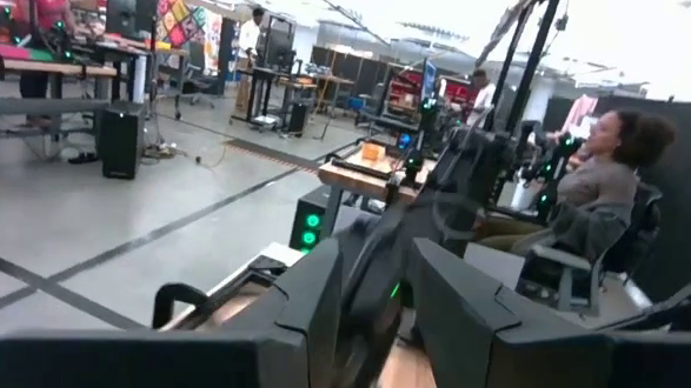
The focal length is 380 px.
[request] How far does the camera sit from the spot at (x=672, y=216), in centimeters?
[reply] Depth: 299.6 cm.
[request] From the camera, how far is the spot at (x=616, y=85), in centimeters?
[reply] About 448.8 cm from the camera.
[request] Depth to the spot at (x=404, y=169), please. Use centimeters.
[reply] I'd estimate 200.0 cm.
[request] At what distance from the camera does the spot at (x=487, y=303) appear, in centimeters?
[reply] Close to 6.8 cm.
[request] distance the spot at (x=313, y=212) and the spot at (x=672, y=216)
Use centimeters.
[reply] Around 287.7 cm.
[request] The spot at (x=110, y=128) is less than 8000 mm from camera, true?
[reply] Yes
